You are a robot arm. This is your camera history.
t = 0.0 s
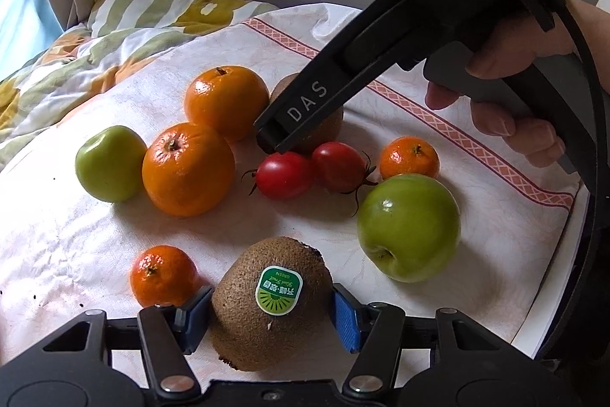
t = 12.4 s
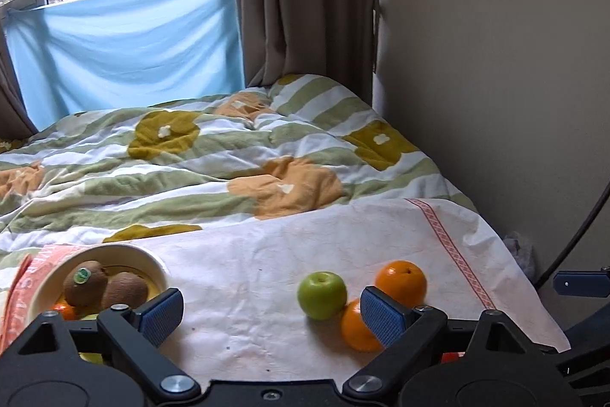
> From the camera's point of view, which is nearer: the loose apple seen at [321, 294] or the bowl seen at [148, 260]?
loose apple
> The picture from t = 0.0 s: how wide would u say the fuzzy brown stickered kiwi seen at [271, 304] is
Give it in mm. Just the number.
44
